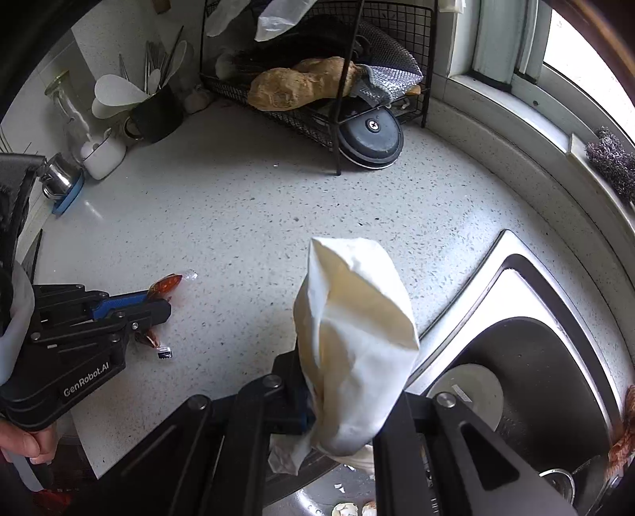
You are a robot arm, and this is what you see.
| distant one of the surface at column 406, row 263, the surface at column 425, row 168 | surface at column 425, row 168 |
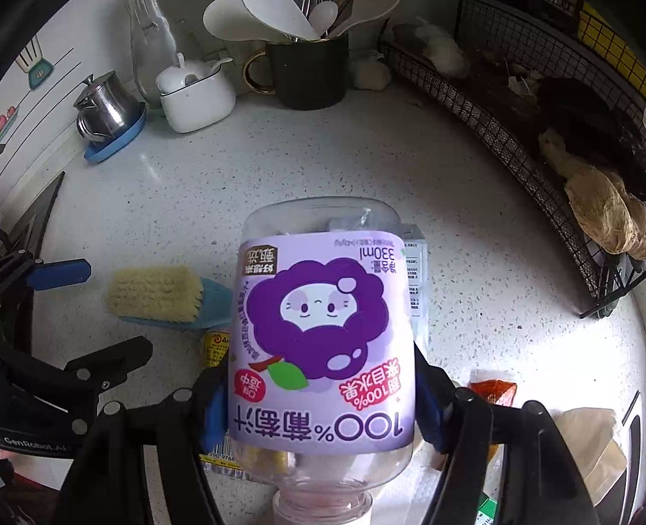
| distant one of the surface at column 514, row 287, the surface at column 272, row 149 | surface at column 272, row 149 |
